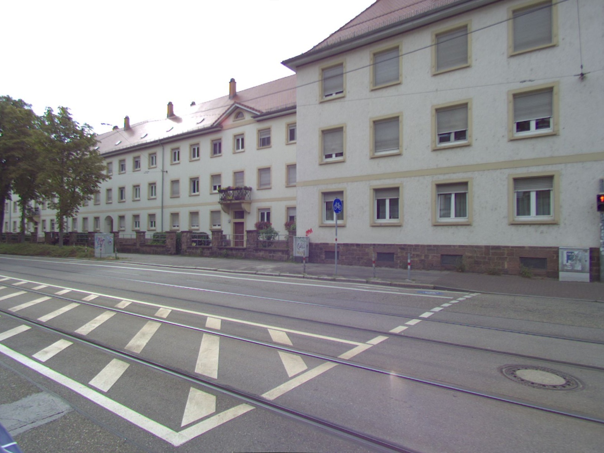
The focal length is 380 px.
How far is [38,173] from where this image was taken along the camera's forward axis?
2813 centimetres

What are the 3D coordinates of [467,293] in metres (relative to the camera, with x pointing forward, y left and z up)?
(11.80, -5.00, -1.99)

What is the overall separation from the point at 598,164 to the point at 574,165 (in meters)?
0.62

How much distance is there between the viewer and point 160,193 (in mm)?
35506

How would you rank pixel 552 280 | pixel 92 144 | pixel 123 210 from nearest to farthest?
1. pixel 552 280
2. pixel 92 144
3. pixel 123 210

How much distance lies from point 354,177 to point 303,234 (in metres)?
3.80

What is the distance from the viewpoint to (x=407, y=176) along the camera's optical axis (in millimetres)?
16309

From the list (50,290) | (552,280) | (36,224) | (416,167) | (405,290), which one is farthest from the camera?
(36,224)

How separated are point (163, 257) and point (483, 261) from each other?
19.5 metres

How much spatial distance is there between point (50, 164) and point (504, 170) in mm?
28403

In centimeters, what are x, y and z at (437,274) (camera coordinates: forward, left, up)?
(1512, -527, -181)

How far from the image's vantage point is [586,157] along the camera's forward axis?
43.0 ft

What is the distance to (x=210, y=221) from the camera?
3154 centimetres

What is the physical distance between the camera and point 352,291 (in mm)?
10976

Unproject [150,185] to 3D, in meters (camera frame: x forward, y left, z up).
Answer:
(36.43, 15.01, 3.91)

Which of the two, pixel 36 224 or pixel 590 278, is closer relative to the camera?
pixel 590 278

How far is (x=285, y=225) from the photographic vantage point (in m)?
27.1

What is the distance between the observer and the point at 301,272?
1600 centimetres

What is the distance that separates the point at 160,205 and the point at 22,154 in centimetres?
1164

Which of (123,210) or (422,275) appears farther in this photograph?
(123,210)

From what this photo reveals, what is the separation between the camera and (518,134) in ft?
46.9

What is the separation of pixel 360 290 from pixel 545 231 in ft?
23.8

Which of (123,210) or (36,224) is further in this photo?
(36,224)
